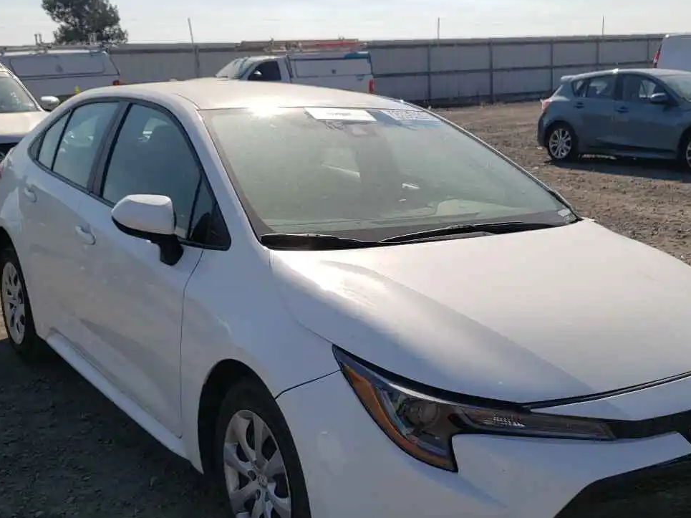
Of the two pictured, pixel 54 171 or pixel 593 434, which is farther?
pixel 54 171

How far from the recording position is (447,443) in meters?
2.42

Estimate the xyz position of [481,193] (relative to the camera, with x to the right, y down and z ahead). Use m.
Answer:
(0.60, -0.29, 3.95)

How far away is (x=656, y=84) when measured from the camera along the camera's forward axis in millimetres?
13745

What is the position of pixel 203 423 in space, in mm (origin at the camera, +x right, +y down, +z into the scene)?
(-524, 607, 3263)

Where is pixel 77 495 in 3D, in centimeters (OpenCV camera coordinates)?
(-116, 102, 384)

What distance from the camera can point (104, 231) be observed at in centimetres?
403

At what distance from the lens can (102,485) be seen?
3.92 m

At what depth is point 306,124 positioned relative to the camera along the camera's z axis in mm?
3985

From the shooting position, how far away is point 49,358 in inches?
210

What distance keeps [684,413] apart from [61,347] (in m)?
3.28

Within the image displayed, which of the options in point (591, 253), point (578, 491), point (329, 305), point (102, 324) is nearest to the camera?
point (578, 491)

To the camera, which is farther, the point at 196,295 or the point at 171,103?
the point at 171,103

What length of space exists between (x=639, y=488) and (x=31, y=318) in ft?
12.5

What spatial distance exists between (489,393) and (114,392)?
218 centimetres

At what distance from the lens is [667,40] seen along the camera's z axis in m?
18.1

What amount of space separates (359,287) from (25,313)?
3.03 m

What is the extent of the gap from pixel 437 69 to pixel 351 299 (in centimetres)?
3084

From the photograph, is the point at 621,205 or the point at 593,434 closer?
the point at 593,434

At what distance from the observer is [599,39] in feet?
121

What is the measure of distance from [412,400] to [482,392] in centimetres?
20

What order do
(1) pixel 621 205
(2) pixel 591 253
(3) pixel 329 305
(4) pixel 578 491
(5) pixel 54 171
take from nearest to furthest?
(4) pixel 578 491 → (3) pixel 329 305 → (2) pixel 591 253 → (5) pixel 54 171 → (1) pixel 621 205

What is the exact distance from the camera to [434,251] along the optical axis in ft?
10.7
